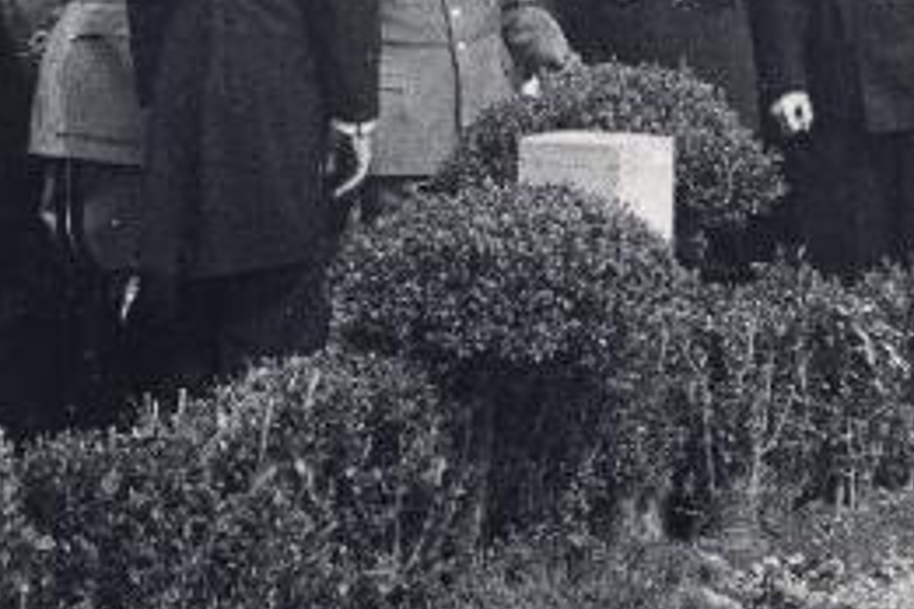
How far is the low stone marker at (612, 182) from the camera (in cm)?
569.5
